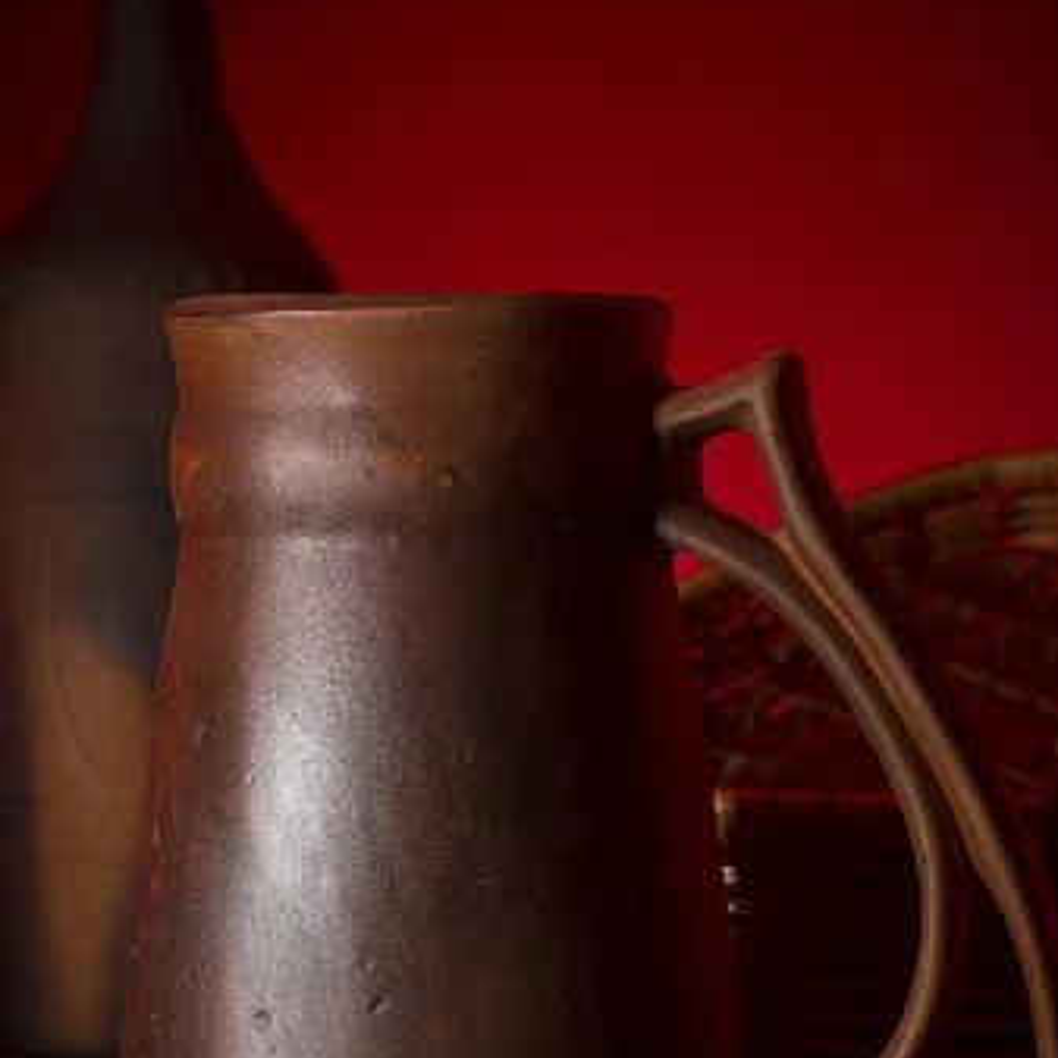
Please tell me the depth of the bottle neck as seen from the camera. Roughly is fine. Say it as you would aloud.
One hundred centimetres.
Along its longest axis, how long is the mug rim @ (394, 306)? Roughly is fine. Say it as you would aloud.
Eight centimetres.
